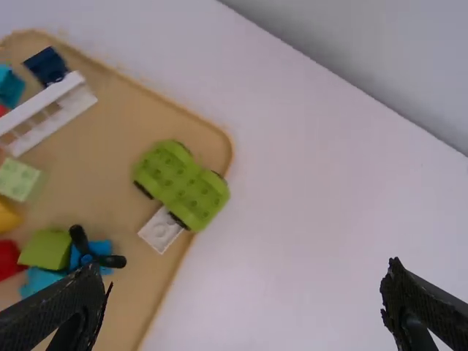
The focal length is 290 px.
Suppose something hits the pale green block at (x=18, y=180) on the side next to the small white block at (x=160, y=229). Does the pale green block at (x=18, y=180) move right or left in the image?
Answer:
Left
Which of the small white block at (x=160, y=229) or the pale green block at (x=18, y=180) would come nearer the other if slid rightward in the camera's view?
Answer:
The pale green block
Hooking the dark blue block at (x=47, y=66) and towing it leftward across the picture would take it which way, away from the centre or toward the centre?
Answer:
Away from the centre
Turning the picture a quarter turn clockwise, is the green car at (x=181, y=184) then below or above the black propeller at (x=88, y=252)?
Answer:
Below
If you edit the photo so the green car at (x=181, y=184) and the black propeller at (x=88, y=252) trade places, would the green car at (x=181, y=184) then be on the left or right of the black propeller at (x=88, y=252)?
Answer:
Left
